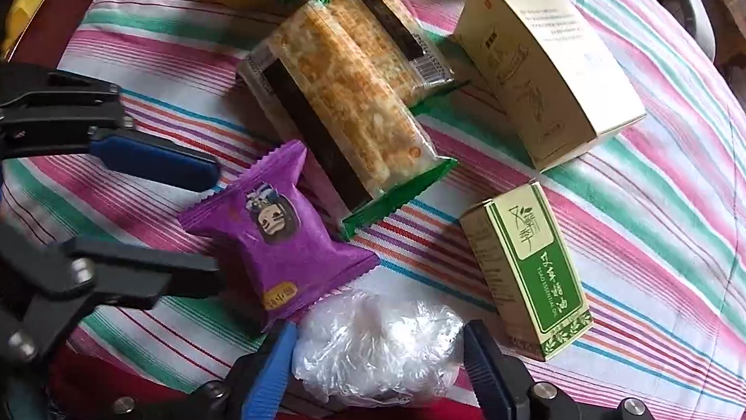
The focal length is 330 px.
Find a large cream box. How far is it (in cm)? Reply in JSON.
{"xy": [544, 69], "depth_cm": 12.0}
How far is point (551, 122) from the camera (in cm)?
13.4
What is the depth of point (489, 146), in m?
0.157
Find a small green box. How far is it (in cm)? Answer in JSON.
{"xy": [531, 271], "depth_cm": 12.1}
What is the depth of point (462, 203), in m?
0.153
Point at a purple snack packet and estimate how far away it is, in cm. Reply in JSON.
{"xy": [277, 239], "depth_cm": 11.0}
